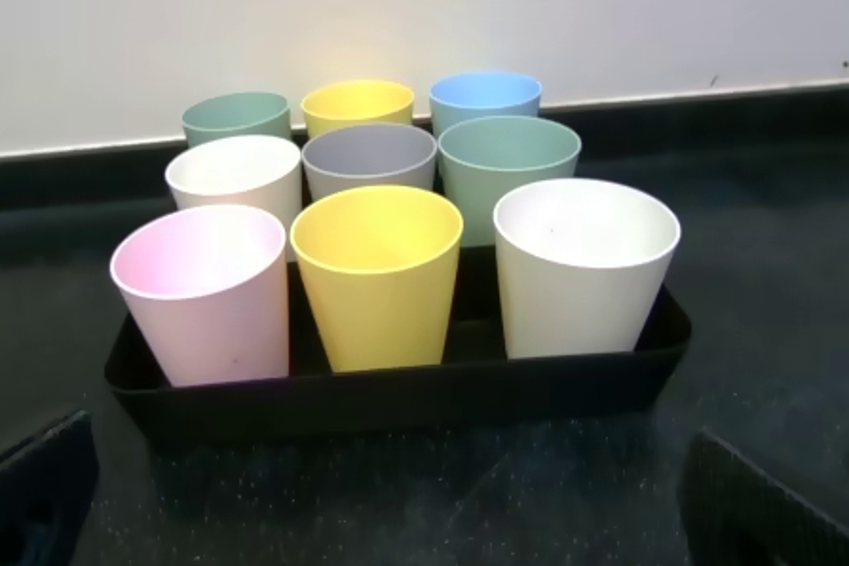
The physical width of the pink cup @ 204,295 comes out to 0.068 m.
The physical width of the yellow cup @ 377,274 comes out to 0.063 m.
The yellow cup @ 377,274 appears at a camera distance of 0.236 m.
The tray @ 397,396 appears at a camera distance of 0.266 m.
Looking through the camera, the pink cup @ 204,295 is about 0.239 m away.
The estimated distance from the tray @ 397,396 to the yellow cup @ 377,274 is 0.061 m.
